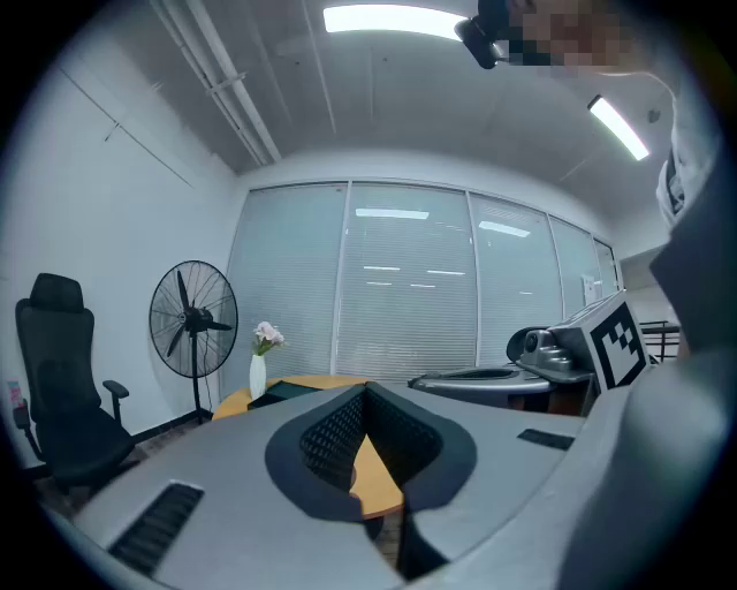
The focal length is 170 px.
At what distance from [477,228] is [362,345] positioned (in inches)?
54.72

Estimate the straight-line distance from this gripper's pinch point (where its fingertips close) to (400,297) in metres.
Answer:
1.185

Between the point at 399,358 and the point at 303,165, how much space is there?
6.678ft

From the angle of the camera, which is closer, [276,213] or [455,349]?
[455,349]

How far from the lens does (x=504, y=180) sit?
142.3 cm

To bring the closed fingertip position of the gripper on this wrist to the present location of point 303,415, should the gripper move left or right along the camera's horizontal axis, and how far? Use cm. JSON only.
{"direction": "left", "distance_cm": 3.7}

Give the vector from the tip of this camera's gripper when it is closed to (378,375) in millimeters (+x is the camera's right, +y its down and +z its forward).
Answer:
(63, 530, 1083)

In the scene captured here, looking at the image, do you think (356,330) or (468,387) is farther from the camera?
(356,330)

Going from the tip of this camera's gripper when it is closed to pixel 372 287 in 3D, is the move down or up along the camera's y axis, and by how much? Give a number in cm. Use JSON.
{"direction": "up", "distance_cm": 10.8}

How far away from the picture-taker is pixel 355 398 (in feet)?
0.294

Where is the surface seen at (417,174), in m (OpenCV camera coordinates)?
(0.466, -1.146, 1.431)

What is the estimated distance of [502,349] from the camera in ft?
3.858

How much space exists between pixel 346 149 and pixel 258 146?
933mm

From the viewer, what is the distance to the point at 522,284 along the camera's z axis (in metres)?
1.249

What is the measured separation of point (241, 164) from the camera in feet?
4.938

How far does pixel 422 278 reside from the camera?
1.288 meters

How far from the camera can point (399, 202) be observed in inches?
55.04

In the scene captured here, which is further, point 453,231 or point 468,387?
point 453,231

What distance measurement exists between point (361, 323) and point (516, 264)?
4.818 ft

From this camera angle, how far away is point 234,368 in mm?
1227

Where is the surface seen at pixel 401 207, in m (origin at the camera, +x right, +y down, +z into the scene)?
(0.282, -0.747, 1.388)

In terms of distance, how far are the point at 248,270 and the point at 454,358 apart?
1860 mm

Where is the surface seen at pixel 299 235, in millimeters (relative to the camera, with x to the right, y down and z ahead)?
(-583, -505, 1384)

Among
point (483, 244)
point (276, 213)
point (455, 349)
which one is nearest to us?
point (455, 349)

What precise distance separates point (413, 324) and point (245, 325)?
1.371 m

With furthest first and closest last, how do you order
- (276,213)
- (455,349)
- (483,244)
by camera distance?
(276,213) > (483,244) > (455,349)

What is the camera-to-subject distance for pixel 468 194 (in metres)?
1.388
